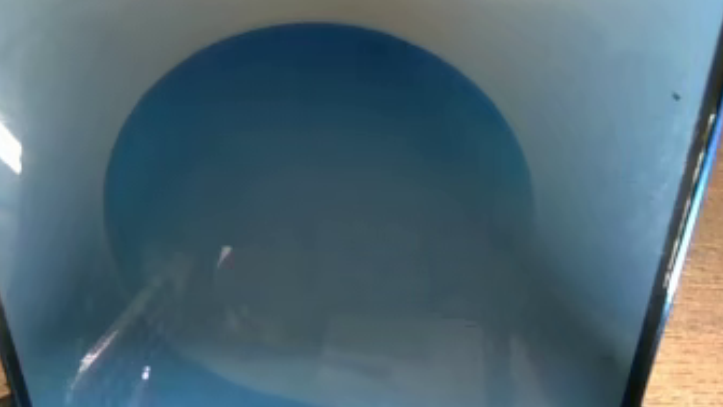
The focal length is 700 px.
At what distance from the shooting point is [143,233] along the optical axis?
7.1cm

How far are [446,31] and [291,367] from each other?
1.59 inches

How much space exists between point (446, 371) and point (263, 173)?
31 millimetres

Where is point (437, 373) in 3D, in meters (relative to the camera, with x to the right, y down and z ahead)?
(0.008, 0.019, 0.079)

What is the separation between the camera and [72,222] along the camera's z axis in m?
0.07

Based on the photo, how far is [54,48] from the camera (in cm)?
6.3

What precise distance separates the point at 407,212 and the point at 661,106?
25 mm

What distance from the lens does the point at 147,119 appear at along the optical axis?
0.07 m

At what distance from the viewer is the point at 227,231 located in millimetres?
71

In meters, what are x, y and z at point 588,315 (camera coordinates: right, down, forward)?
(0.024, 0.012, 0.076)

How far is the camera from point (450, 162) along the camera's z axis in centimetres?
6.7

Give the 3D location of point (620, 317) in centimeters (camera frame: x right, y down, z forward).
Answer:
(2.8, 1.2, 7.6)

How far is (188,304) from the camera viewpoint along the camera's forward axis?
7.4 cm

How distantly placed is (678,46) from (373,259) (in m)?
0.03

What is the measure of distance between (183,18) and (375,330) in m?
0.04

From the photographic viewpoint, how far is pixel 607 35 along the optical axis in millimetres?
61

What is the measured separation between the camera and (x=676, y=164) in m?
0.07

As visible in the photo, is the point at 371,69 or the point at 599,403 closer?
the point at 371,69
